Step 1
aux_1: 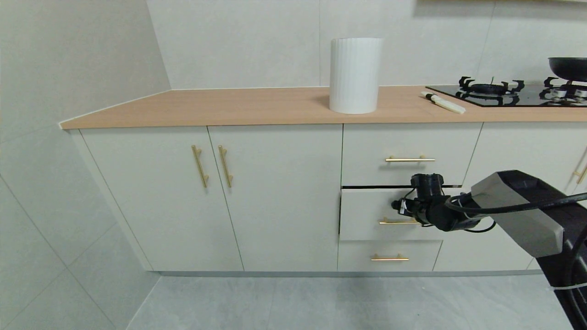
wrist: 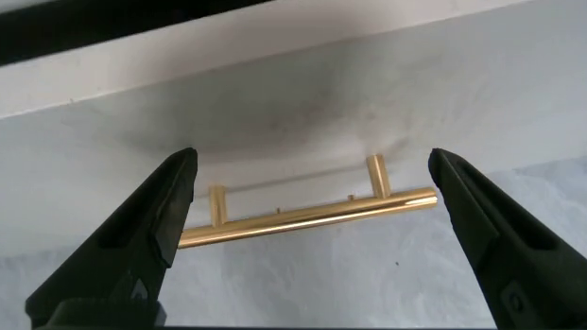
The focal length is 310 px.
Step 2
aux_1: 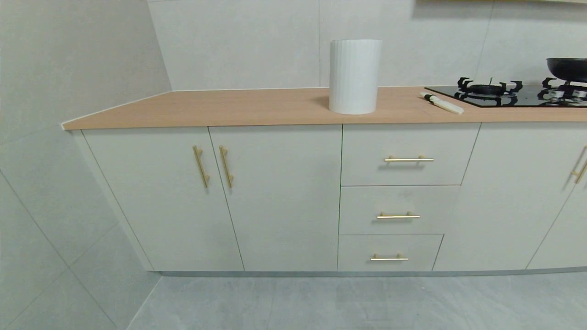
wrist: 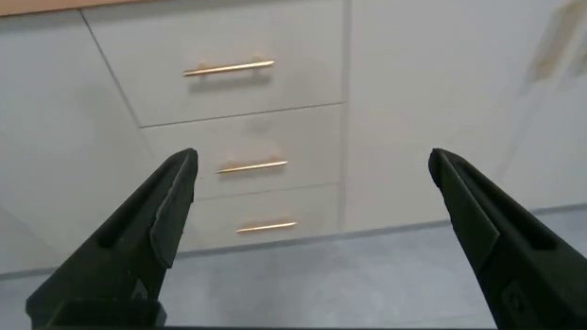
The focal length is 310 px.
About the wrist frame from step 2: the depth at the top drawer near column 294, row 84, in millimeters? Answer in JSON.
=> {"result_mm": 593}
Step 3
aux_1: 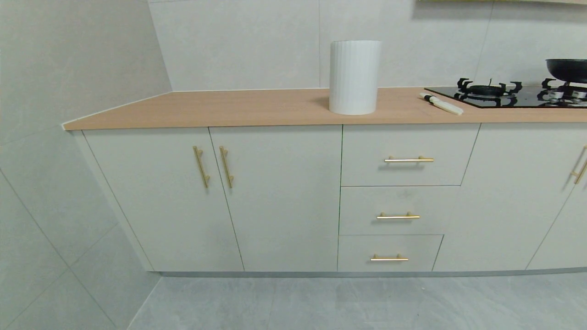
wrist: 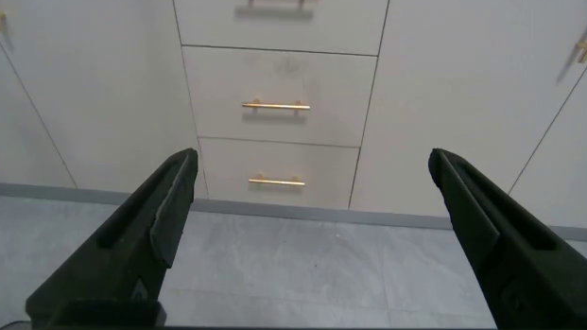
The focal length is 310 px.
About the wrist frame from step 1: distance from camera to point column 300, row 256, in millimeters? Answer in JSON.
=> {"result_mm": 642}
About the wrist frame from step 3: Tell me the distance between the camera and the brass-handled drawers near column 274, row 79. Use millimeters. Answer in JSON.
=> {"result_mm": 682}
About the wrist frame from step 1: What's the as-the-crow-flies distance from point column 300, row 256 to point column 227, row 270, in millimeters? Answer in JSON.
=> {"result_mm": 163}
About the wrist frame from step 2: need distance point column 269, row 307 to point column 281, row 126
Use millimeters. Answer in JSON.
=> {"result_mm": 573}
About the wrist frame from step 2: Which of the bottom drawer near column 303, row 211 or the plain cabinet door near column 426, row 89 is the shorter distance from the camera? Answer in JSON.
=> {"result": "plain cabinet door"}
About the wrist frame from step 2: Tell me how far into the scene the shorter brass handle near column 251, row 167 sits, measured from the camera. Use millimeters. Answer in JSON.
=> {"result_mm": 704}
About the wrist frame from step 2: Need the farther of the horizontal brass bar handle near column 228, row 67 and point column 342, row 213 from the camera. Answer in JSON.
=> {"result": "point column 342, row 213"}
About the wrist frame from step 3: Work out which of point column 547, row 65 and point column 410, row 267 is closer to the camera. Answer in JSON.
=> {"result": "point column 547, row 65"}
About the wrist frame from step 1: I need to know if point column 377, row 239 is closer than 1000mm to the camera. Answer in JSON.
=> {"result": true}
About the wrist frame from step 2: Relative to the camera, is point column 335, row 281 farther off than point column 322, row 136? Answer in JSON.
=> {"result": true}
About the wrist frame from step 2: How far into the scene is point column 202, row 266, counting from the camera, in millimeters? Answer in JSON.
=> {"result_mm": 1023}
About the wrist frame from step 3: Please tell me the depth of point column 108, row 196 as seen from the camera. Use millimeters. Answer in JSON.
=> {"result_mm": 1032}
